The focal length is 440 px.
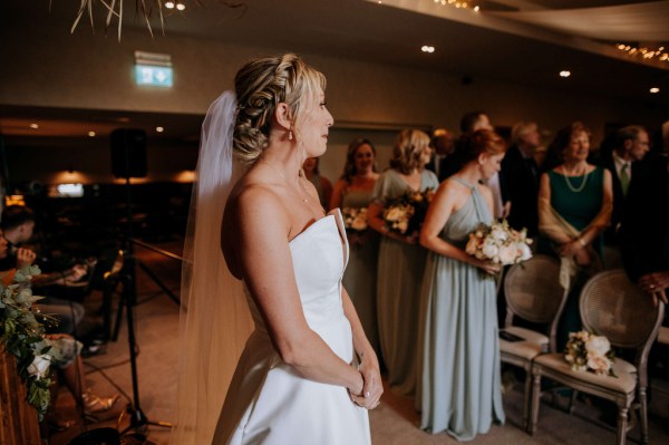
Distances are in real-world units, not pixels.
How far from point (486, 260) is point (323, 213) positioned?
1515mm

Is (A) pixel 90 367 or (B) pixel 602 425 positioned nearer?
(B) pixel 602 425

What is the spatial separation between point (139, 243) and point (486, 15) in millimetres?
4683

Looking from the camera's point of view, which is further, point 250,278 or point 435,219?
point 435,219

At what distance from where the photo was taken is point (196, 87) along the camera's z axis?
5969 mm

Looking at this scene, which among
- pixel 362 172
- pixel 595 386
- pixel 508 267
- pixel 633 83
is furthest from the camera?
pixel 633 83

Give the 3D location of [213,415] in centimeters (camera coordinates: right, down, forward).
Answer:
(-47, 76, 174)

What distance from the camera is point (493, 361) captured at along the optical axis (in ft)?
9.45

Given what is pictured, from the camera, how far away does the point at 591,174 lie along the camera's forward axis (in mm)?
3350

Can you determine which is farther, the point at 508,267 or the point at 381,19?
the point at 381,19

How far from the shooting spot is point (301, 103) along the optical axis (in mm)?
1237

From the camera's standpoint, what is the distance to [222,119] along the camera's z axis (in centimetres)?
141

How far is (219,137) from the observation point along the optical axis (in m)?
1.46

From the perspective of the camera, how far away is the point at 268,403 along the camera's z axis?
4.12 feet

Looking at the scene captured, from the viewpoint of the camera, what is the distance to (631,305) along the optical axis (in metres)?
2.72

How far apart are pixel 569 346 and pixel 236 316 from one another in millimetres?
2107

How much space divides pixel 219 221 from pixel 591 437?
108 inches

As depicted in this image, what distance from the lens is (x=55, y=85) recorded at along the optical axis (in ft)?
16.9

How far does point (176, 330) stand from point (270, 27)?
3.68 metres

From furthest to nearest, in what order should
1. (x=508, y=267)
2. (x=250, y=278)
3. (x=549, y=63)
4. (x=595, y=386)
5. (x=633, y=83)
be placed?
1. (x=633, y=83)
2. (x=549, y=63)
3. (x=508, y=267)
4. (x=595, y=386)
5. (x=250, y=278)

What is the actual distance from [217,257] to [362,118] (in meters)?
6.25

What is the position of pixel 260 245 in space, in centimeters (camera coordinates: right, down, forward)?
(-18, 6, 108)

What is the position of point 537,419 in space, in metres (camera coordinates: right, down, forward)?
(1.37, 1.33, 2.98)
